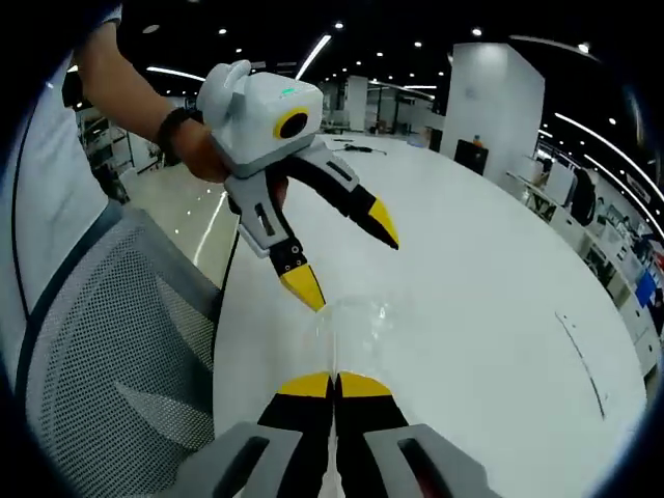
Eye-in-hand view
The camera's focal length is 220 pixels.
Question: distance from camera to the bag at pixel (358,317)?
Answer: 258 mm.

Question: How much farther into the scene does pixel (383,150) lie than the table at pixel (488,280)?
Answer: 736 mm.

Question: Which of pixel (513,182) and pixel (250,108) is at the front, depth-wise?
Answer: Pixel (250,108).

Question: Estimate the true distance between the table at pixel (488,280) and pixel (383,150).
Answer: 978 mm.

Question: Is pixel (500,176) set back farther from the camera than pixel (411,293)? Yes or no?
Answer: Yes.

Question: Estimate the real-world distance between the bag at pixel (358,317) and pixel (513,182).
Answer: 2719 mm.

